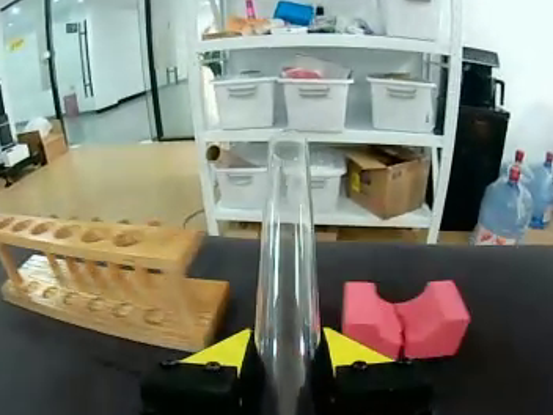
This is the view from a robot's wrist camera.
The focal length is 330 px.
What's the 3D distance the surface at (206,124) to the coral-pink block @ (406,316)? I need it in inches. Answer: I'd say 56.2 in.
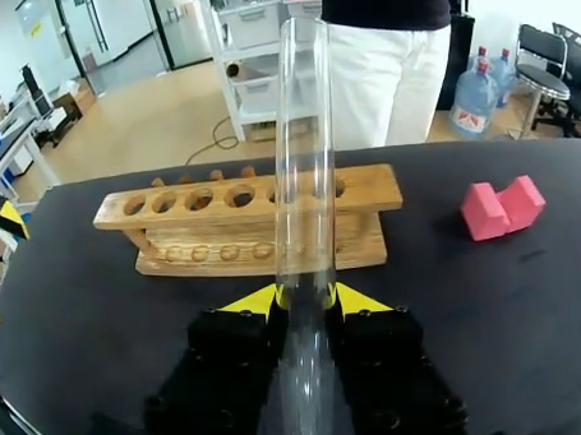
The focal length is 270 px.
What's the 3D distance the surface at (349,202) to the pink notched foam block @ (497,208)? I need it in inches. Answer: I'd say 5.9 in.
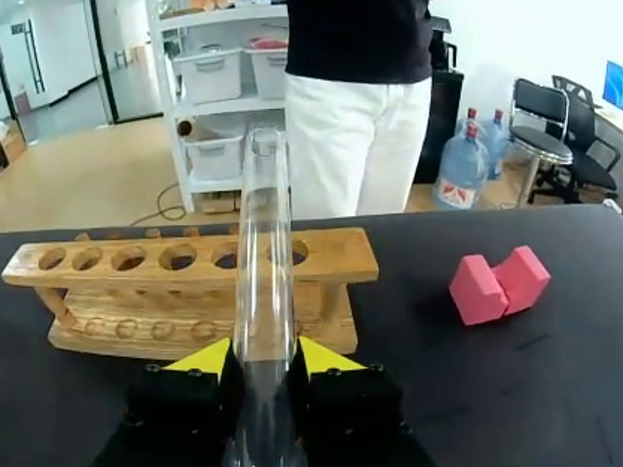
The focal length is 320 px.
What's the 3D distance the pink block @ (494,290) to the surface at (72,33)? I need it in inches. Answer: I'd say 164.5 in.
